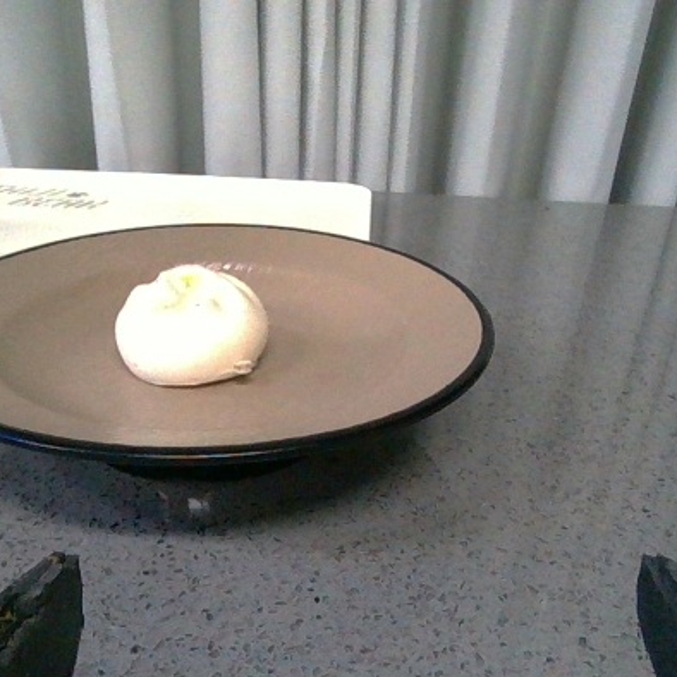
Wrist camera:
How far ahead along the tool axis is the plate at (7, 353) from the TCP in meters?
0.163 m
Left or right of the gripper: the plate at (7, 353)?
left
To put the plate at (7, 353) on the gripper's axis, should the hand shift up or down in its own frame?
down
